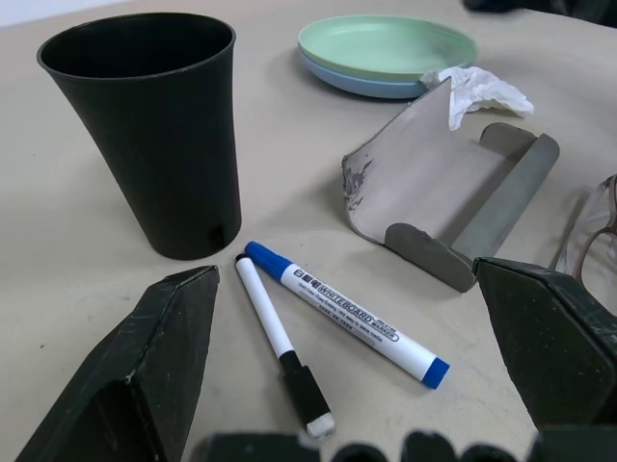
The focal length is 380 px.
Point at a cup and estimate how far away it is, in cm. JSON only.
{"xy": [148, 124], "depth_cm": 14.5}
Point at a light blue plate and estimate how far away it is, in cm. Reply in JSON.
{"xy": [358, 86], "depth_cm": 33.1}
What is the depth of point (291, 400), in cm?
15.9
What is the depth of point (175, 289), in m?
0.077
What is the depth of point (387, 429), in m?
0.151
